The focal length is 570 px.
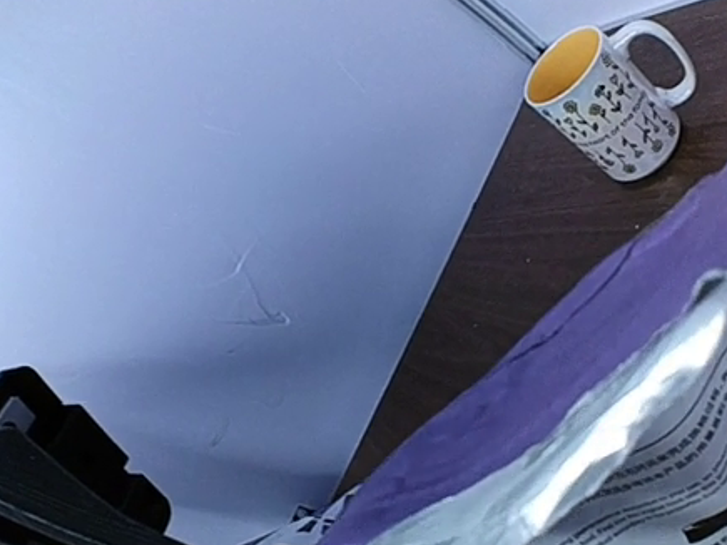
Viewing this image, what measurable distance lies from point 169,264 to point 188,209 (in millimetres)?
65

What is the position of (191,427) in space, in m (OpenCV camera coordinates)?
(-0.204, 0.178, 0.628)

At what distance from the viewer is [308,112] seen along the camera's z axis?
674 mm

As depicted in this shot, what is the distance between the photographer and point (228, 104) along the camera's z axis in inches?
25.02

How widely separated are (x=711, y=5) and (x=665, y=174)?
224 millimetres

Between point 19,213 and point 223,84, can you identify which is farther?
point 223,84

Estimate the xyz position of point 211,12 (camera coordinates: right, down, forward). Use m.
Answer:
(-0.186, -0.313, 0.621)

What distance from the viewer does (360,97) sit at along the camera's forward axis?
699 mm

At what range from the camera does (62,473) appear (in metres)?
0.106

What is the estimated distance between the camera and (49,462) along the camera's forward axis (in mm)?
108

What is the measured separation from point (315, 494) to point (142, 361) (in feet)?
0.898

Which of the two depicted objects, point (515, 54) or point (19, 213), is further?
point (515, 54)

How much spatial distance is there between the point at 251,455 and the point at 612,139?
0.527 m

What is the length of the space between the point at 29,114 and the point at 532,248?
564 millimetres

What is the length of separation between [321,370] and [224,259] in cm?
17.9

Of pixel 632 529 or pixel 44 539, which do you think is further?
pixel 632 529

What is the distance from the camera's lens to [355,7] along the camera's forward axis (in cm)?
69.1

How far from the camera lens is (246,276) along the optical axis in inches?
25.66

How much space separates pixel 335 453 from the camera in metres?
0.695

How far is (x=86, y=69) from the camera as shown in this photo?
56.7cm

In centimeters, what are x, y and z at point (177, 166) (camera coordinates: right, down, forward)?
(-21.1, -12.1, 61.7)

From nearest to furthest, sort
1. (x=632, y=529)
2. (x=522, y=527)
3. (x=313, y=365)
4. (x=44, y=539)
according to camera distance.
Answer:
(x=522, y=527)
(x=44, y=539)
(x=632, y=529)
(x=313, y=365)

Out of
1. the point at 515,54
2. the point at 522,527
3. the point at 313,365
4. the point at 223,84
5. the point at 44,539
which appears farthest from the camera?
the point at 515,54
